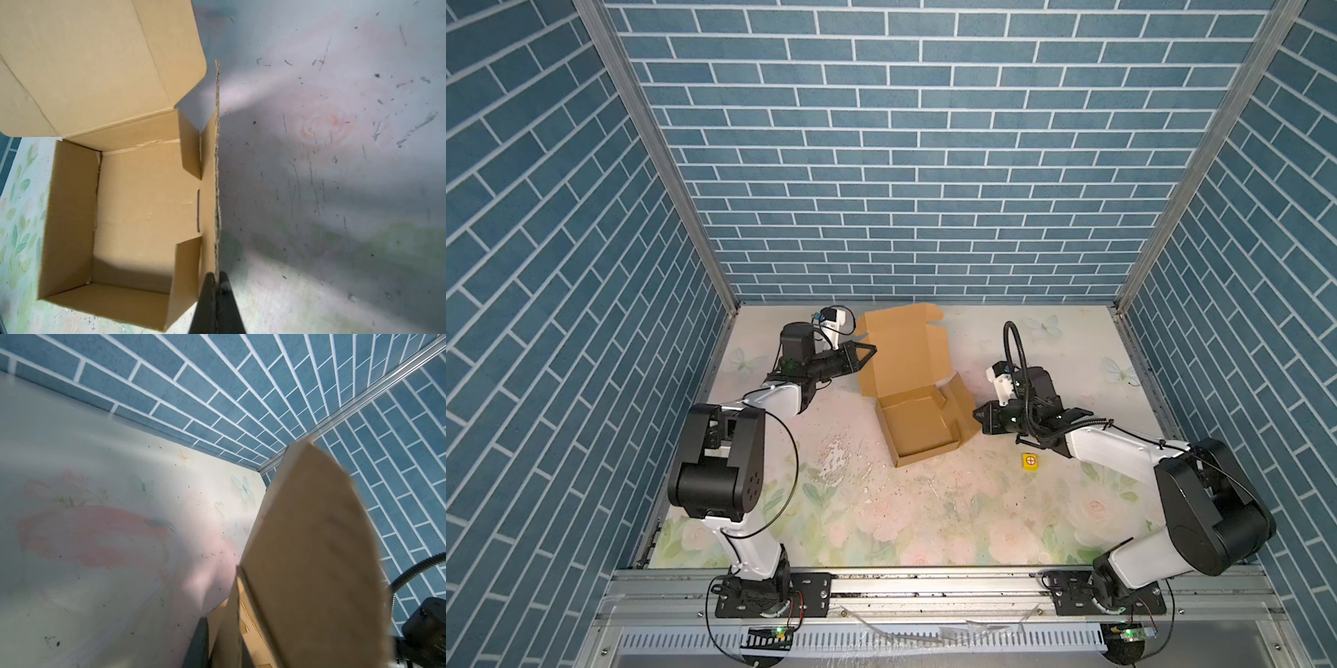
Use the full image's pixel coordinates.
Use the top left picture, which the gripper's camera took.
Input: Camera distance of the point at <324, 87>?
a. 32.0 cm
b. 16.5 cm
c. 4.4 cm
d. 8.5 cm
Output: b. 16.5 cm
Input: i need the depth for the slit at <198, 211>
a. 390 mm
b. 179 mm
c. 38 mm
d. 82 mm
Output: b. 179 mm
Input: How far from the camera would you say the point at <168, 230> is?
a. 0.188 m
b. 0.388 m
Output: a. 0.188 m
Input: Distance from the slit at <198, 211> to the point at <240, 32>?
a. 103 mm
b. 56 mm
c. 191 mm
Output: c. 191 mm
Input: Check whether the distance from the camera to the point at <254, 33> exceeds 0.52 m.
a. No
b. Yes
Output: a. No
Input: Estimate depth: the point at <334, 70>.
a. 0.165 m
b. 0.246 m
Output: a. 0.165 m
